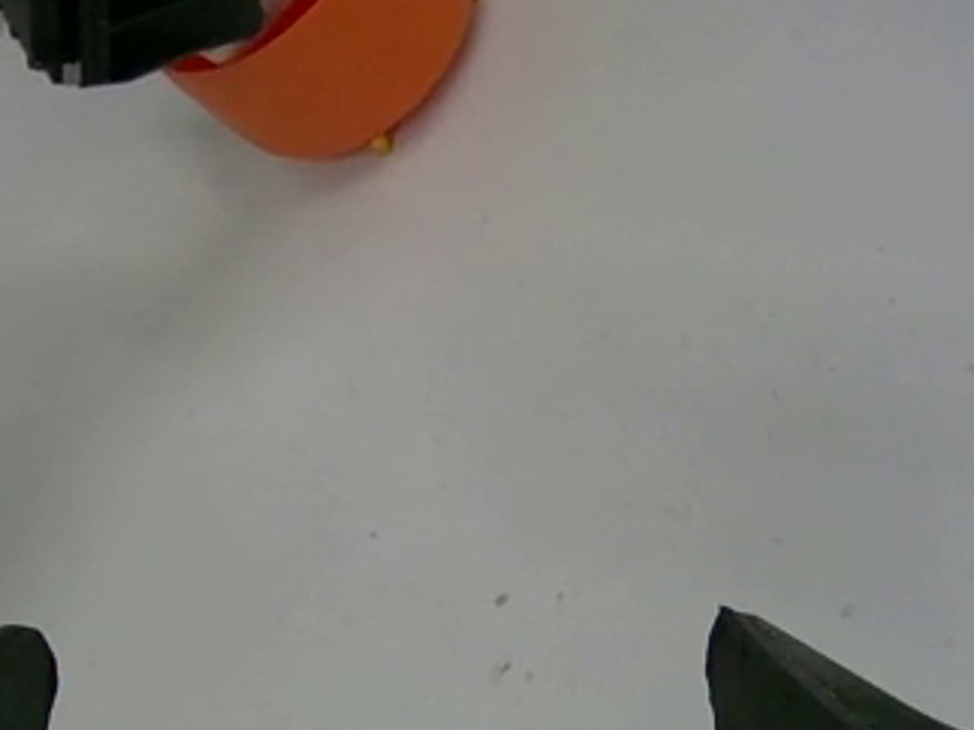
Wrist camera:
depth of the round orange plastic tub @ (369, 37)

Roughly 50.4 centimeters.

